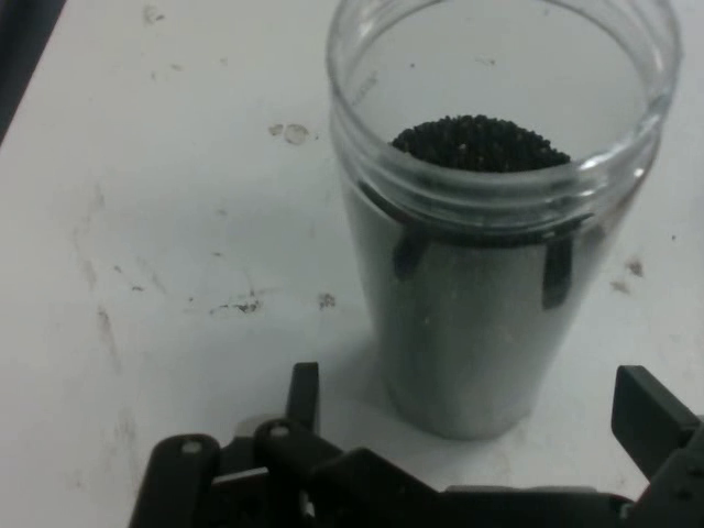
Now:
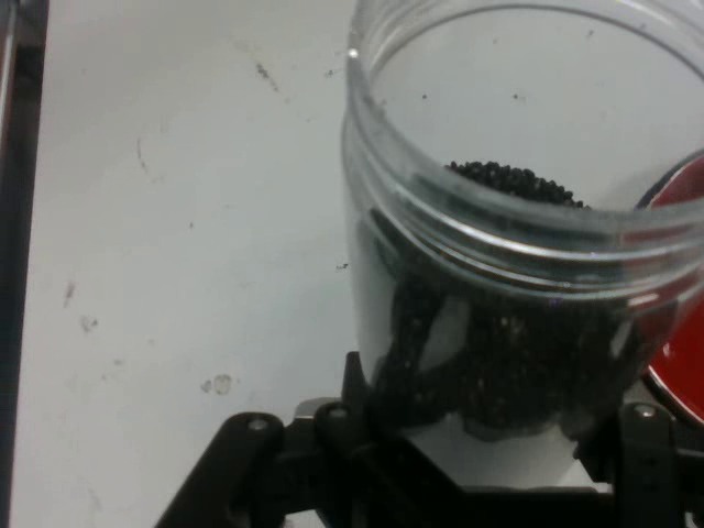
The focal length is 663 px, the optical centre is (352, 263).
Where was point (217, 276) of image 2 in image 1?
[325, 23]
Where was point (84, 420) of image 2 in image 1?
[114, 113]
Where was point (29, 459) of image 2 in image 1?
[32, 129]
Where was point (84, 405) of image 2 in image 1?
[119, 97]
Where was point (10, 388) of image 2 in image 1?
[31, 52]
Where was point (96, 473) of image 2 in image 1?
[111, 171]
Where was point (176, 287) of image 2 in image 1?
[272, 17]
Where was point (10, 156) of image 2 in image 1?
out of view
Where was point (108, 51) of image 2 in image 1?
out of view
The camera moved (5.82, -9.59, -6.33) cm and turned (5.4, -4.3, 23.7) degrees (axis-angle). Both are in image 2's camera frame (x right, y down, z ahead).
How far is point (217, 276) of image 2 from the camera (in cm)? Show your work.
Match in image 1: (325, 23)
Lens distortion: small
Without the rotation = (325, 23) rotated by (-5.4, 4.3, -23.7) degrees = (295, 111)
Shift in y = 111 - 276 = -165 px
Pixels from centre = 111 - 263 = -152 px
Depth = (focal length * move down - pixels from centre * move ahead) / shift = (663 * (-9.59) - (-152) * (-6.33)) / (-165) = (-6358.17 - 962.16) / (-165) = -7320.33 / (-165) = 44.4 cm
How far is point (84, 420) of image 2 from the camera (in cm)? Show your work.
Match in image 1: (114, 113)
Lens distortion: small
Without the rotation = (114, 113) rotated by (-5.4, 4.3, -23.7) degrees = (144, 273)
Shift in y = 273 - 420 = -147 px
Pixels from centre = 273 - 263 = 10 px
Depth = (focal length * move down - pixels from centre * move ahead) / shift = (663 * (-9.59) - 10 * (-6.33)) / (-147) = (-6358.17 - (-63.3)) / (-147) = -6294.87 / (-147) = 42.8 cm
